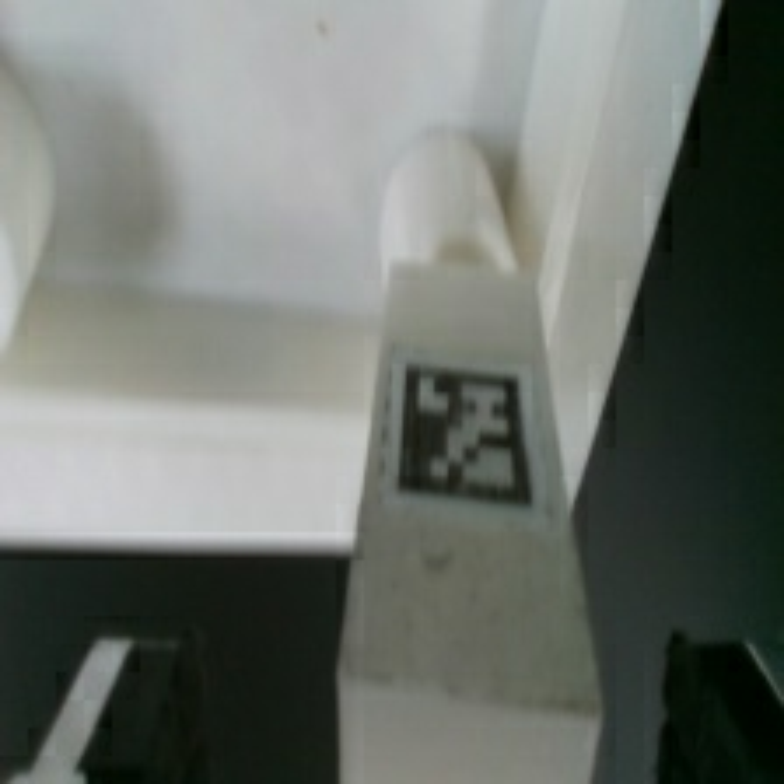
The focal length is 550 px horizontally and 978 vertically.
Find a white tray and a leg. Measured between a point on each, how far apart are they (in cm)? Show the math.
White tray: pixel (176, 351), depth ≈ 14.6 cm
Leg: pixel (456, 491), depth ≈ 8.4 cm
Offset in the image plane ≈ 6.9 cm
Depth offset = 14.6 − 8.4 = 6.2 cm
Total distance = √(offset in the image plane² + depth offset²) = √(6.9² + 6.2²) = 9.3 cm
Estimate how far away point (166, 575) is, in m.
0.196
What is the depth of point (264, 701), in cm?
22.8
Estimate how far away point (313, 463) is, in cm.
15.0
